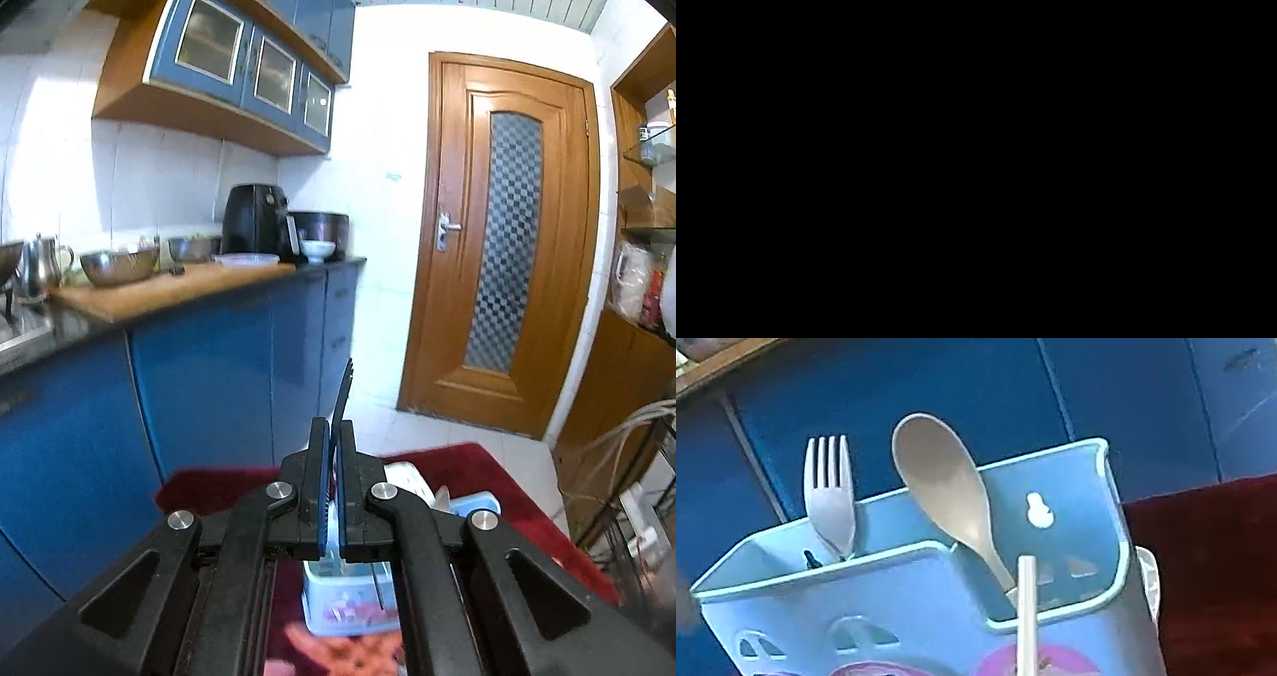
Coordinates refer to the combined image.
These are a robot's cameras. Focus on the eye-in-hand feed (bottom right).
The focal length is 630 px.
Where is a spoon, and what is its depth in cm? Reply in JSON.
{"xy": [943, 492], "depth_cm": 25.1}
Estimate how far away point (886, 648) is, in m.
0.232
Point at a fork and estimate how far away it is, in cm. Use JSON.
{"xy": [831, 497], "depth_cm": 27.5}
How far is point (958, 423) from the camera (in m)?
0.863
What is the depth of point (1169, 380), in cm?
114.9
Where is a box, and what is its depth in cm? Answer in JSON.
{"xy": [938, 645], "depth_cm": 22.5}
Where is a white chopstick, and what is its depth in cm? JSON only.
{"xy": [1027, 666], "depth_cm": 13.5}
